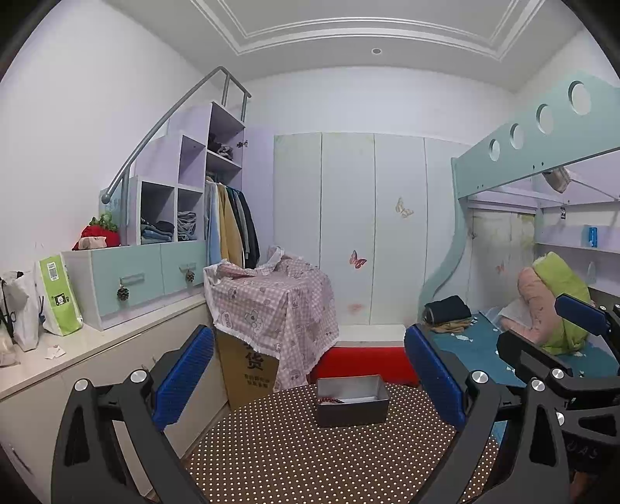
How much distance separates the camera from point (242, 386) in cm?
120.4

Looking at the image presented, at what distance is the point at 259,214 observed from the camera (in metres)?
1.767

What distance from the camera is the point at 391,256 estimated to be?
1.709 metres

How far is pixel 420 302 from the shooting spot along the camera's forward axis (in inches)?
66.12

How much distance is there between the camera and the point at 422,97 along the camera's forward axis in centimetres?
152.7

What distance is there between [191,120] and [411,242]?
5.832ft

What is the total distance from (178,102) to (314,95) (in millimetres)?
1184

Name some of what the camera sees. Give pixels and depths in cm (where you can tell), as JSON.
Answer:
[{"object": "open grey box", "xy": [352, 400]}, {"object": "pink checked cloth", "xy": [277, 299], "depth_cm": 106.5}, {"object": "brown white-dotted cloth", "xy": [329, 458], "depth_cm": 31.7}]

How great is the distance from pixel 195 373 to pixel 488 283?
210.4 centimetres

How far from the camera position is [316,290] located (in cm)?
146.7

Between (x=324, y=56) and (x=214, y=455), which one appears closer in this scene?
(x=214, y=455)

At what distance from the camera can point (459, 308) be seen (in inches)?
55.61

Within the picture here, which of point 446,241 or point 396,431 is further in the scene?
point 446,241

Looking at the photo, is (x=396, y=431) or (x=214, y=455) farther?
(x=396, y=431)

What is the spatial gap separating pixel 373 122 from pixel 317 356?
5.725 feet

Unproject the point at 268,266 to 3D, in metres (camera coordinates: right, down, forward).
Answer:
(-0.295, 0.049, 1.666)

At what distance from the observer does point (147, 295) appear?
0.857m

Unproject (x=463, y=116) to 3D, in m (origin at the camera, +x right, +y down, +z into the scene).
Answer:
(1.301, -1.221, 1.471)
